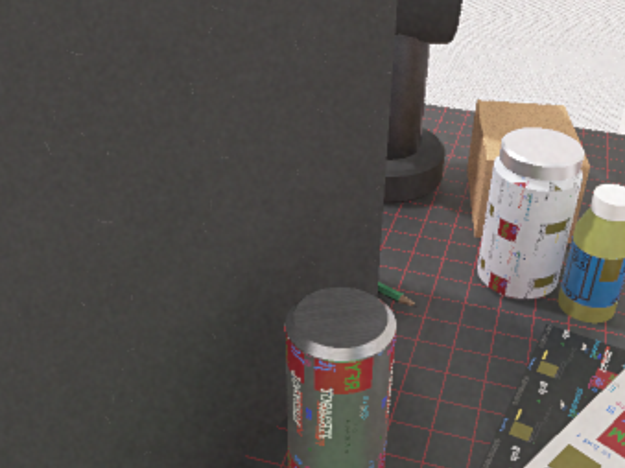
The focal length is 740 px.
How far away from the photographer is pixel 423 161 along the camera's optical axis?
69.3cm

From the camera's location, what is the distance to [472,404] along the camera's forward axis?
0.48 m

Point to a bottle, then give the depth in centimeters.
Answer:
[600, 255], 52.0 centimeters

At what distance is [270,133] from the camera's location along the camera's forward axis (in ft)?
1.18

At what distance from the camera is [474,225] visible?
25.87 inches

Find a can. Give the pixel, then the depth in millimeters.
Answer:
(338,400), 348 millimeters

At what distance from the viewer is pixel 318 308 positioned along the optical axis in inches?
14.13

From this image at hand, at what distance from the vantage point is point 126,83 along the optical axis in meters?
0.28

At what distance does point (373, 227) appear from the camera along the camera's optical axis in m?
0.48

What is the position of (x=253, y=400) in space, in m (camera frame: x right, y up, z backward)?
(-0.034, -0.097, -0.437)

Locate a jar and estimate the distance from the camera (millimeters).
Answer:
[530,212], 526 millimeters

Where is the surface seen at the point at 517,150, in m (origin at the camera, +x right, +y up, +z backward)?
(0.146, 0.060, -0.522)

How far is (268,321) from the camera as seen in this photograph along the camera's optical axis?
1.375ft
